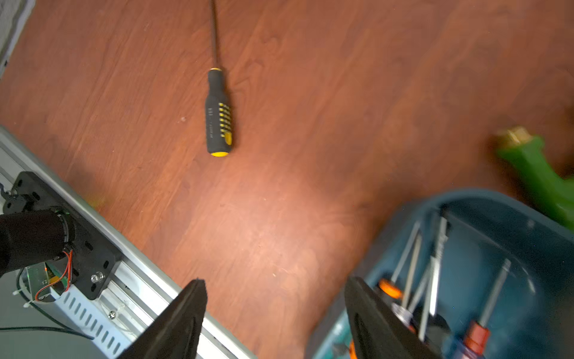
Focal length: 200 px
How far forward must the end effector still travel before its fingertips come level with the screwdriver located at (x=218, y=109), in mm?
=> 170 millimeters
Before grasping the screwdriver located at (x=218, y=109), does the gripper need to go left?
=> yes
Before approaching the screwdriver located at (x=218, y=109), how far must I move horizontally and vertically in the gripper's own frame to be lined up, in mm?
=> 71 millimeters left, 52 millimeters up
